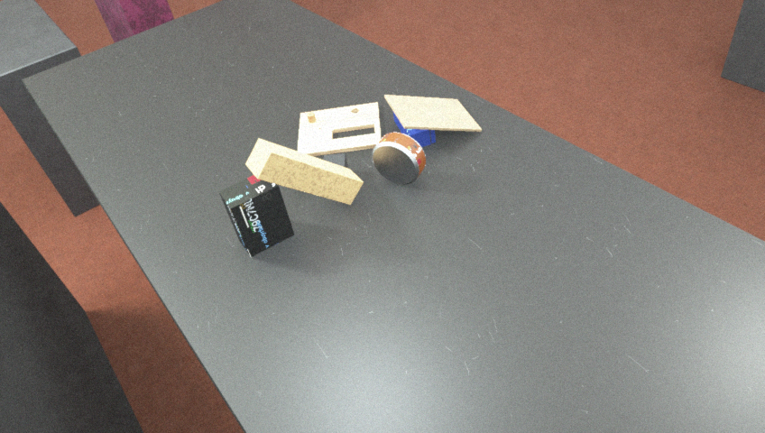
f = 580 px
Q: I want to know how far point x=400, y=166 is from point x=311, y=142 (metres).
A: ~0.219 metres.
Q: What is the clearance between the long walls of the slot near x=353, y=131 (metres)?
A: ~0.032 metres.
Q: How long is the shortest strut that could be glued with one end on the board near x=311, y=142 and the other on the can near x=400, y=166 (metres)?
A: ~0.066 metres.
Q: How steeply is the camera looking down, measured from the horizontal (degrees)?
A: ~43°.
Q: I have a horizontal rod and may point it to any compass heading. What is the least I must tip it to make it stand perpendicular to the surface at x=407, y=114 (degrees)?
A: ~69°.
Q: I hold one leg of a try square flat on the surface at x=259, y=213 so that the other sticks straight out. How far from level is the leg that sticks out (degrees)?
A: ~0°.
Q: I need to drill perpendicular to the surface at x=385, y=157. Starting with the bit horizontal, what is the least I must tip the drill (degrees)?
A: ~0°.
